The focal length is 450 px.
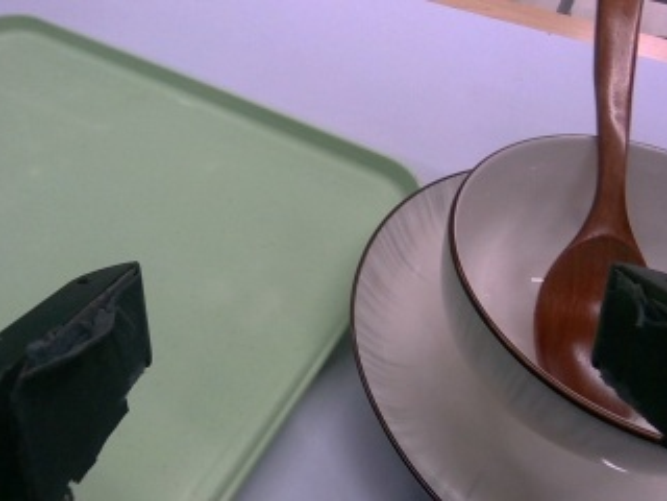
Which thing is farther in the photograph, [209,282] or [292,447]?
[209,282]

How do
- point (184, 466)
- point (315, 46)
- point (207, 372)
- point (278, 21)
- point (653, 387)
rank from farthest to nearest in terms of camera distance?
point (278, 21) > point (315, 46) > point (207, 372) > point (184, 466) > point (653, 387)

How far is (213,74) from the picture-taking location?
0.330 m

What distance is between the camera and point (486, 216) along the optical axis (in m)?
0.172

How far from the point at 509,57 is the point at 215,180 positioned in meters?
0.254

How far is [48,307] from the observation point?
0.226ft

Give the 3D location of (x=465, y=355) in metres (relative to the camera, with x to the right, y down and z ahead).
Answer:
(0.040, 0.032, 0.136)

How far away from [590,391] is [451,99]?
0.231m

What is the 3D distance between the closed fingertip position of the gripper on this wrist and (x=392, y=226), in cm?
9.1

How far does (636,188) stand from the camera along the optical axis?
16.9 centimetres

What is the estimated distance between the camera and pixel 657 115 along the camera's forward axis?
30.8 cm

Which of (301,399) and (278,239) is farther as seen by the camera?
(278,239)

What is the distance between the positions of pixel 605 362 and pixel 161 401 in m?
0.152

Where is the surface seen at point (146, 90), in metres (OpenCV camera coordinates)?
(-0.128, -0.109, 0.308)

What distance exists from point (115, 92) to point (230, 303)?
0.641ft

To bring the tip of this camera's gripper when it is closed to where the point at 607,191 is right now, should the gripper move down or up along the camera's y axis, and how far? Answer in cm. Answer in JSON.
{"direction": "up", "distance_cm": 2.8}

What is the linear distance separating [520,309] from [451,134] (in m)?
0.148

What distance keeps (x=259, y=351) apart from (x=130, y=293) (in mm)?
114

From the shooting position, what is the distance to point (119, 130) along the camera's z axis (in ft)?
0.920

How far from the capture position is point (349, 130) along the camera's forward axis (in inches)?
11.45

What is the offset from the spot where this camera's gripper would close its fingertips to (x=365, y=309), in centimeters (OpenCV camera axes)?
(0.4, 1.7, 6.5)

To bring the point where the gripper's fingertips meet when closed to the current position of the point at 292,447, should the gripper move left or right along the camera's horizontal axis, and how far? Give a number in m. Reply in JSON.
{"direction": "left", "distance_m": 0.023}

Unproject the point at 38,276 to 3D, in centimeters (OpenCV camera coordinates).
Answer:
(-13.9, 1.2, 21.1)

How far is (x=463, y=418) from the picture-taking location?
16.8cm

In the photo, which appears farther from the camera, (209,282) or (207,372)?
(209,282)

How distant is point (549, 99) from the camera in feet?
1.046

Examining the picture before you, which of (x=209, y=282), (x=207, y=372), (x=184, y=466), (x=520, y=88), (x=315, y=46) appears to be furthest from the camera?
(x=315, y=46)
